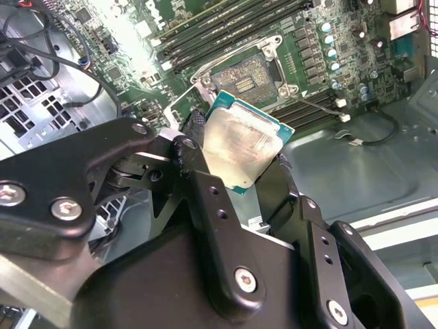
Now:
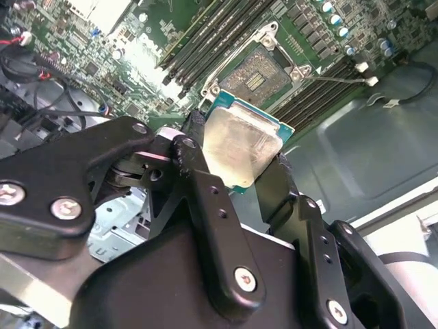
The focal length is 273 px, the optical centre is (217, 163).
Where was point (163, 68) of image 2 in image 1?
[162, 42]
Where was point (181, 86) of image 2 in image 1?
[173, 66]
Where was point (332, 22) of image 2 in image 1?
[329, 54]
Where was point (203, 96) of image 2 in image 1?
[192, 84]
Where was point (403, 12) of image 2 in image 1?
[385, 67]
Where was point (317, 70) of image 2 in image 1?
[302, 93]
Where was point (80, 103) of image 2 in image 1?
[57, 48]
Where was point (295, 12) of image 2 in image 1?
[301, 34]
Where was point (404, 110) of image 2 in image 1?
[365, 150]
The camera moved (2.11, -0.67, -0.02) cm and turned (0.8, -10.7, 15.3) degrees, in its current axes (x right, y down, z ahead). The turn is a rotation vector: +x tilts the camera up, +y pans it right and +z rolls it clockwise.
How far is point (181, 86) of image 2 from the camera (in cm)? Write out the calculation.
In image 1: (173, 66)
Lens distortion: small
Without the rotation = (173, 66) rotated by (-0.8, 10.7, -15.3) degrees = (201, 80)
Shift in x = 201 - 181 = 20 px
Pixels from centre = 201 - 217 = -16 px
Depth = (focal length · move right - pixels from centre · move ahead) / shift = (273 · 2.11 - (-16) · (-0.02)) / 20 = (576.03 - 0.32) / 20 = 575.71 / 20 = 28.8 cm
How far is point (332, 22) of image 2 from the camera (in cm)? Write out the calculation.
In image 1: (329, 54)
Lens distortion: small
Without the rotation = (329, 54) rotated by (-0.8, 10.7, -15.3) degrees = (356, 14)
Shift in x = 356 - 332 = 24 px
Pixels from centre = 356 - 217 = 139 px
Depth = (focal length · move right - pixels from centre · move ahead) / shift = (273 · 2.11 - 139 · (-0.02)) / 24 = (576.03 - (-2.78)) / 24 = 578.81 / 24 = 24.1 cm
